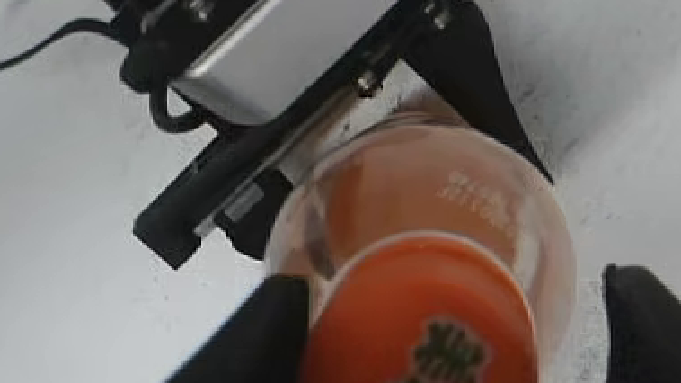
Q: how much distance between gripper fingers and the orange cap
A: 0.8 in
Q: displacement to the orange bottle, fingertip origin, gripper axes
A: 0.2 in left, then 0.7 in up, then 0.1 in back
